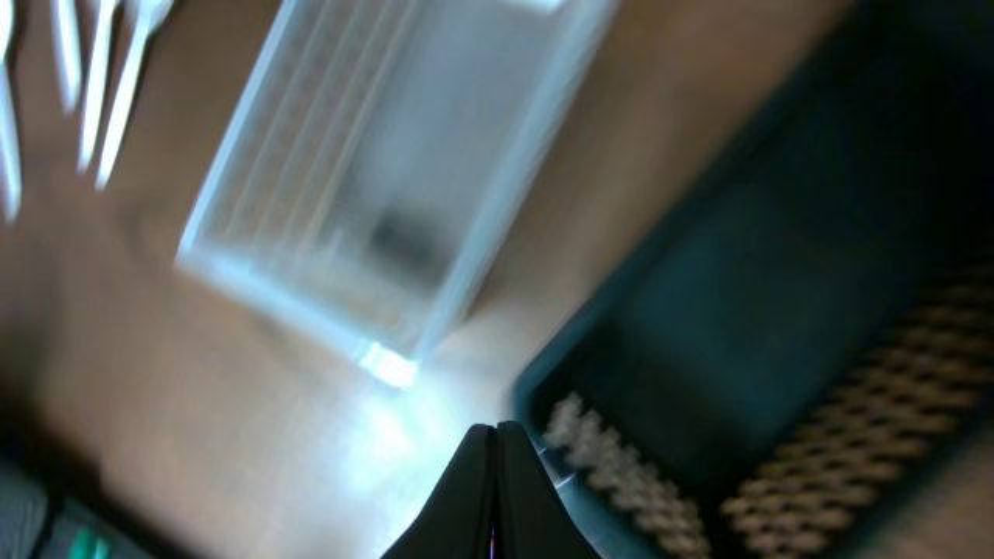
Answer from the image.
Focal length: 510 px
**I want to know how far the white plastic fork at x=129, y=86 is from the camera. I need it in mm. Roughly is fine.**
329 mm

